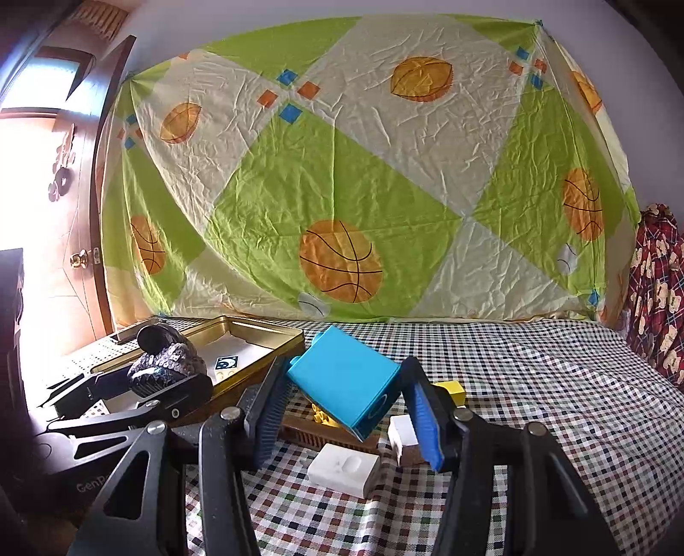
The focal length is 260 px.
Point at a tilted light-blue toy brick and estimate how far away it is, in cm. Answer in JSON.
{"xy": [343, 382], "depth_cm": 9.9}
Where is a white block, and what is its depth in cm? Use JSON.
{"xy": [345, 468], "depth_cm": 16.7}
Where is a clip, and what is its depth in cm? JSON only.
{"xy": [166, 362], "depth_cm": 13.3}
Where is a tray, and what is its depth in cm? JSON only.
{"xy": [264, 330], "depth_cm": 41.8}
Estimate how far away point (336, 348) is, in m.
0.108
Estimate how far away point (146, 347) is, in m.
0.148
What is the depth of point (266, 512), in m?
0.139
